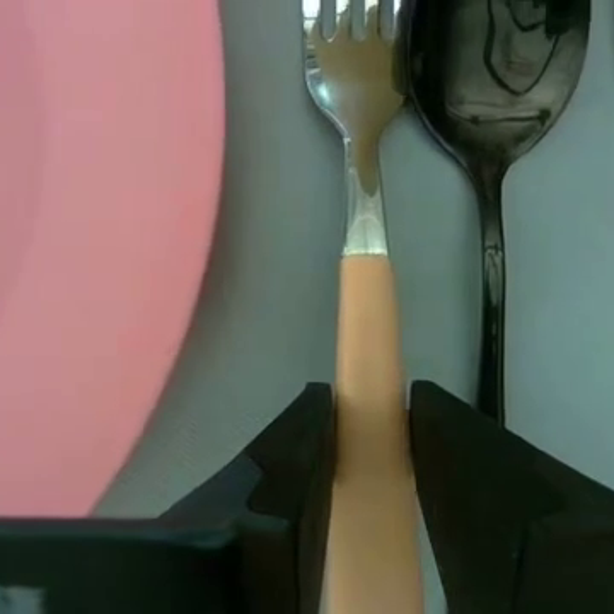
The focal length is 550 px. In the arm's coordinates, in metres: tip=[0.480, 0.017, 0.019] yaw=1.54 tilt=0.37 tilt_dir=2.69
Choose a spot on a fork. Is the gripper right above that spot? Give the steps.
Fork: at (364, 275)
Spot straight below the gripper: (363, 409)
Gap right in the picture ≈ 0.000 m
Gap up in the picture ≈ 0.027 m
Picture right, in the arm's axes = (cos(yaw), sin(yaw)) = (cos(1.54), sin(1.54)) = (0.031, 1.000)
Picture up, in the arm's axes = (-sin(yaw), cos(yaw)) = (-1.000, 0.031)
Move = gap right × picture right + gap up × picture up = 0.000 × (0.031, 1.000) + 0.027 × (-1.000, 0.031) = (-0.027, 0.001) m
New position = tip + move = (0.480, 0.017) + (-0.027, 0.001) = (0.453, 0.018) m
Length of the move = √((-0.027)² + 0.001²) = 0.027 m
Lined up (within 0.02 m)? 0.027 ≥ 0.02, so no
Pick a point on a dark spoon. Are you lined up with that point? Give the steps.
Dark spoon: at (495, 103)
Spot straight below the gripper: (363, 409)
Gap right in the picture ≈ 0.029 m
Gap up in the picture ≈ 0.063 m
Picture right, in the arm's axes = (cos(yaw), sin(yaw)) = (cos(1.54), sin(1.54)) = (0.031, 1.000)
Picture up, in the arm's axes = (-sin(yaw), cos(yaw)) = (-1.000, 0.031)
Move = gap right × picture right + gap up × picture up = 0.029 × (0.031, 1.000) + 0.063 × (-1.000, 0.031) = (-0.062, 0.031) m
New position = tip + move = (0.480, 0.017) + (-0.062, 0.031) = (0.418, 0.048) m
Length of the move = √((-0.062)² + 0.031²) = 0.069 m
Lined up (within 0.02 m)? 0.069 ≥ 0.02, so no
